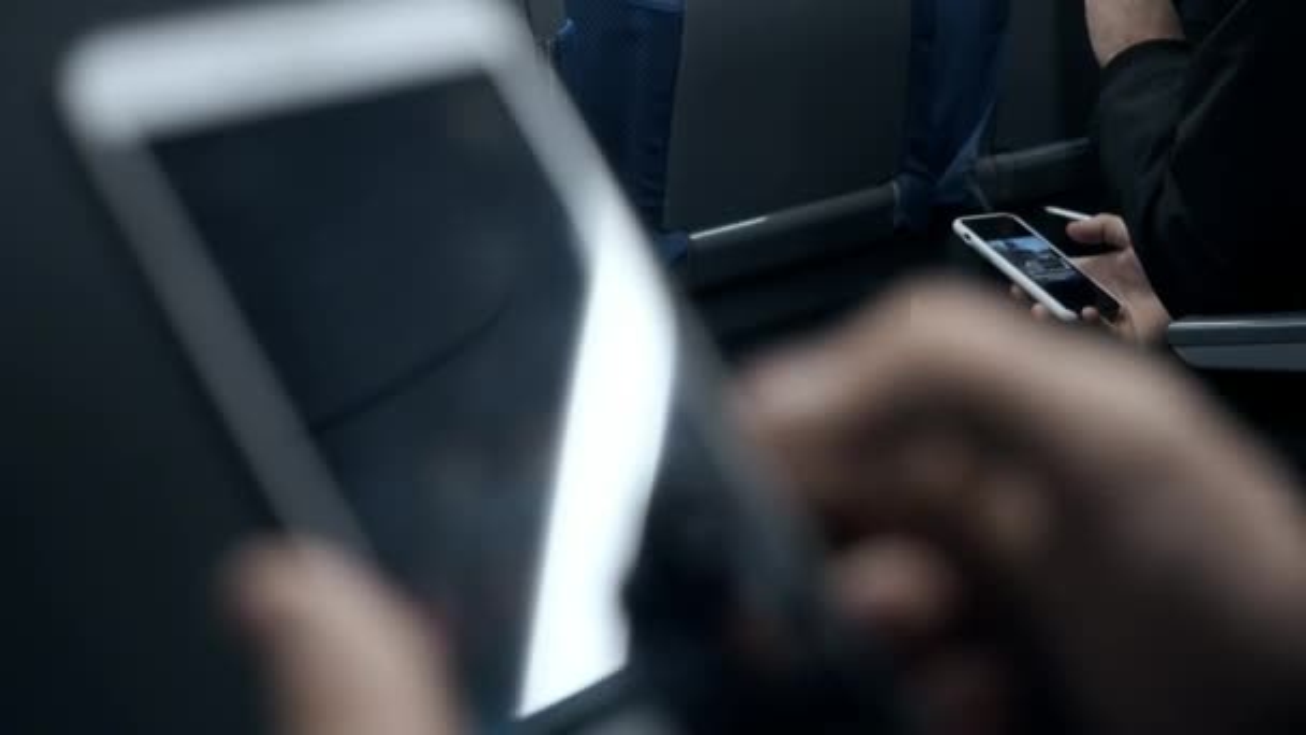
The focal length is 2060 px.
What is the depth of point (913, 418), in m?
0.776
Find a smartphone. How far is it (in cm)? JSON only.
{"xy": [1036, 265], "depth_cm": 141.0}
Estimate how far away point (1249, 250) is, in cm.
121.1
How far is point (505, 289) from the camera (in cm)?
84.4
